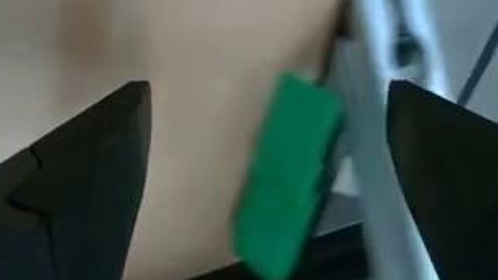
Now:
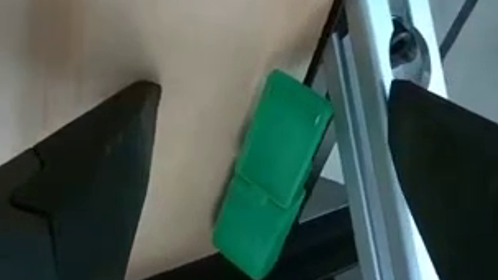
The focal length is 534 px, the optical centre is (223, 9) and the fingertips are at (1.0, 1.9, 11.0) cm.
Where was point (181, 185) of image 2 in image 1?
[196, 186]
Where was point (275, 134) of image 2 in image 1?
[286, 134]
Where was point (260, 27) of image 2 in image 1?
[269, 31]
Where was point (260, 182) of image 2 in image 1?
[274, 181]
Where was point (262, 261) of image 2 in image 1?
[279, 266]
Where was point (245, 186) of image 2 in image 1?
[261, 187]
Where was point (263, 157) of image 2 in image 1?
[276, 157]
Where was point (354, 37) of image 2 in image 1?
[357, 41]
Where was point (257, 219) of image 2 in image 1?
[272, 220]
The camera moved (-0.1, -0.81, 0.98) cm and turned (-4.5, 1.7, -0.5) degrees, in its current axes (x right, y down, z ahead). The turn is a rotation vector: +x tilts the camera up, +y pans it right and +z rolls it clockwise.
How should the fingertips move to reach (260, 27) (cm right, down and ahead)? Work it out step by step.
Match in image 1: (269, 31)
Lens distortion: small
With the camera's turn undone = (269, 31) rotated by (4.5, -1.7, 0.5) degrees = (253, -11)
Shift in y = -11 − 27 = -38 px
Pixels from centre = -11 − 9 = -20 px
Depth = (focal length × move down − pixels from centre × move ahead) ÷ shift = (534 × (-0.81) − (-20) × 0.98) ÷ (-38) = (-432.54 − (-19.6)) ÷ (-38) = -412.94 ÷ (-38) = 10.9 cm
Right of the camera = (x − centre x) × depth ÷ focal length = (260 − 223) × 10.9 ÷ 534 = 0.8 cm
Down from the camera = (y − centre y) × depth ÷ focal length = (27 − 9) × 10.9 ÷ 534 = 0.4 cm
From the fingertips = (right, down, depth) − fingertips = (0.8, 0.4, 10.9) − (1.0, 1.9, 11.0) = (-0.2, -1.5, -0.1) cm
Between the fingers? maybe
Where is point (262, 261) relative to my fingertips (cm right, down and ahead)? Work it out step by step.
Match in image 1: (279, 266)
Lens distortion: small
With the camera's turn undone = (279, 266) rotated by (4.5, -1.7, 0.5) degrees = (259, 216)
Shift in y = 216 − 261 = -45 px
Pixels from centre = 216 − 9 = 207 px
Depth = (focal length × move down − pixels from centre × move ahead) ÷ shift = (534 × (-0.81) − 207 × 0.98) ÷ (-45) = (-432.54 − 202.86) ÷ (-45) = -635.4 ÷ (-45) = 14.1 cm
Right of the camera = (x − centre x) × depth ÷ focal length = (262 − 223) × 14.1 ÷ 534 = 1.0 cm
Down from the camera = (y − centre y) × depth ÷ focal length = (261 − 9) × 14.1 ÷ 534 = 6.7 cm
From the fingertips = (right, down, depth) − fingertips = (1.0, 6.7, 14.1) − (1.0, 1.9, 11.0) = (0.0, 4.8, 3.1) cm
Between the fingers? no
